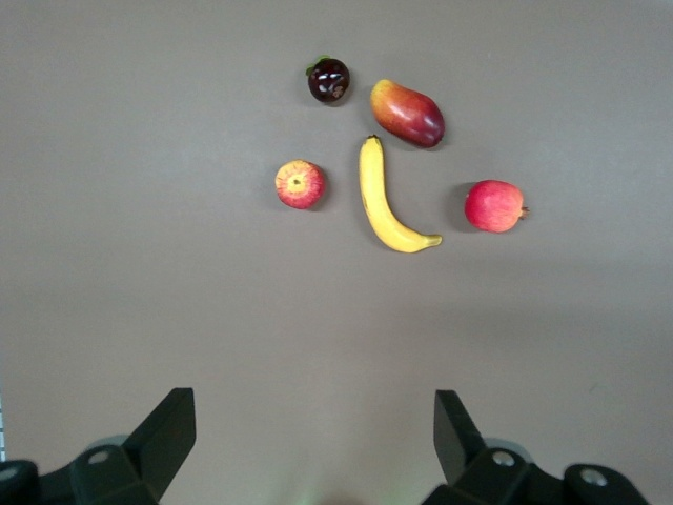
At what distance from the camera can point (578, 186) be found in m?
0.606

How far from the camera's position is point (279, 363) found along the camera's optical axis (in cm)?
69.1

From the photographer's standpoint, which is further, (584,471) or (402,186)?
(402,186)

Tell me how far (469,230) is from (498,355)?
0.207 meters

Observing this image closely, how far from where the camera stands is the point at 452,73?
601 millimetres

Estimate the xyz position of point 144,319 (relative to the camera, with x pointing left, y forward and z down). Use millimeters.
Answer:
(339, 703, 108)

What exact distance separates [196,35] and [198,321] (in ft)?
1.506

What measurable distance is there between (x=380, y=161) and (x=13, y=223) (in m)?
0.638

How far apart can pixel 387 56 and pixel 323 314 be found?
1.348 ft

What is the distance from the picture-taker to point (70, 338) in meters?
0.722

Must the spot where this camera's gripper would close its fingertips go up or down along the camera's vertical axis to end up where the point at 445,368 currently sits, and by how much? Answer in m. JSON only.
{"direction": "down", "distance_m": 0.120}

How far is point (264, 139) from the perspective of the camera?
2.102 feet

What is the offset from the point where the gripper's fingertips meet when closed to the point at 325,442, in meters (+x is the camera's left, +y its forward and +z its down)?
(0.015, 0.539, 0.259)

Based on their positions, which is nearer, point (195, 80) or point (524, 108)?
point (524, 108)

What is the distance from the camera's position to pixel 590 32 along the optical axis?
0.575m

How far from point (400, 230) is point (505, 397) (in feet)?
1.073

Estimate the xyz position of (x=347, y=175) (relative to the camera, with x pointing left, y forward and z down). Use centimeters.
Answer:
(-1.2, 63.7, -12.8)

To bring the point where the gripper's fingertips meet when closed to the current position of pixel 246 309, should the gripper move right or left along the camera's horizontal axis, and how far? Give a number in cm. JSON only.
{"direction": "left", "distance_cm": 14.6}

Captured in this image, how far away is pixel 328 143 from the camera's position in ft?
2.077

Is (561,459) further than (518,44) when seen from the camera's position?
Yes

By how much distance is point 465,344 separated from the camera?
65.6cm

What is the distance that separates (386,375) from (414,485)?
20.7 cm

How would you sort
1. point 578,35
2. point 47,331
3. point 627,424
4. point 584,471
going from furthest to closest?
point 47,331 > point 627,424 > point 578,35 > point 584,471

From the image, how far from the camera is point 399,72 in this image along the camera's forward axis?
60.8 centimetres

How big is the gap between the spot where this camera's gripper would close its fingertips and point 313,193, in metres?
0.449

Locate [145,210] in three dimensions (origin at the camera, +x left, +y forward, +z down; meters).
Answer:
(0.323, 0.675, -0.077)

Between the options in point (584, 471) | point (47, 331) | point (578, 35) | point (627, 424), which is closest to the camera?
point (584, 471)
